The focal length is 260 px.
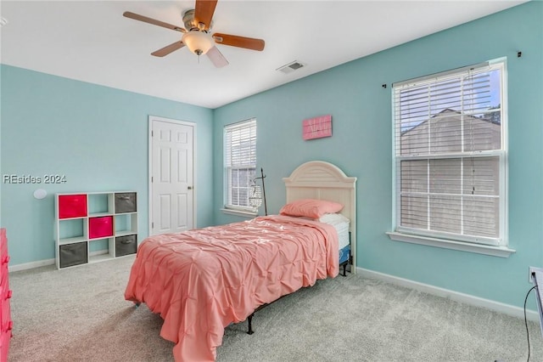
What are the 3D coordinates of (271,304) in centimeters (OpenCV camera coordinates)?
(0, 114, 237)

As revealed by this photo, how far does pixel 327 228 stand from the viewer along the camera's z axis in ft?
8.82

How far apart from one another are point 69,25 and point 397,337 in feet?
12.6

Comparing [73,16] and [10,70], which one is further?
[10,70]

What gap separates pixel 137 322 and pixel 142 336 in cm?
23

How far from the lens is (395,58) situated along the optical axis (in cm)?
280

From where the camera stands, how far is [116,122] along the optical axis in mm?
4090

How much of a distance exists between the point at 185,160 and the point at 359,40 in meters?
3.55

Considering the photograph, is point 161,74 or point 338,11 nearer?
point 338,11

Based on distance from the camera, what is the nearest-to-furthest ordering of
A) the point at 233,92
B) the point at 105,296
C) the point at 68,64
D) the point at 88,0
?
the point at 88,0
the point at 105,296
the point at 68,64
the point at 233,92

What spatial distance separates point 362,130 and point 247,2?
1.83 metres

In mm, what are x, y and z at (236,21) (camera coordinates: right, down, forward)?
(-318, -1436, 2316)

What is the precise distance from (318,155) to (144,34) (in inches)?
94.7

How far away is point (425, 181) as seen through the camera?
2641 millimetres

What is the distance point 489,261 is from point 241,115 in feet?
13.0

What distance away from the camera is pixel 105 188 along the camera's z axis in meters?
3.99

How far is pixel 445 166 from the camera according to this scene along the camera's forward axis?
2.52 meters

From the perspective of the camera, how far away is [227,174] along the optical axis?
5.10 m

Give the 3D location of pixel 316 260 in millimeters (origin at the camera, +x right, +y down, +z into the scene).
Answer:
(433, 757, 2447)

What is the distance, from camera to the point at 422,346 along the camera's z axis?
179cm

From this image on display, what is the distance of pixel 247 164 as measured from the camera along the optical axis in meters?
4.67

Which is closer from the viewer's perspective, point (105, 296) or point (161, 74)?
point (105, 296)

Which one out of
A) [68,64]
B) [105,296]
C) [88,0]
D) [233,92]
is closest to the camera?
[88,0]
